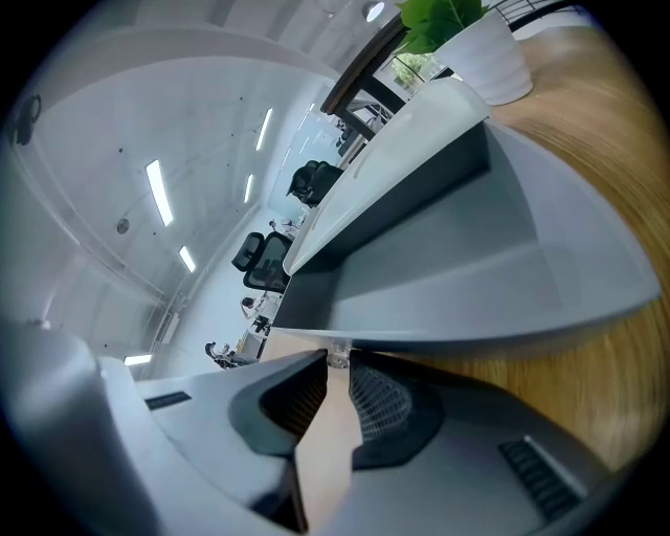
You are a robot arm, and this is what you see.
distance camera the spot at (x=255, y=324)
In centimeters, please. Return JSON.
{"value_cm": 408.8}

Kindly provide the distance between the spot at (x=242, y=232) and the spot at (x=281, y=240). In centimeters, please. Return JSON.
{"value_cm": 481.2}

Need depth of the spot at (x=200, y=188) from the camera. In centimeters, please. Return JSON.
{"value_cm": 298.4}

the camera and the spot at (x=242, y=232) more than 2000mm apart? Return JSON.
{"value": true}

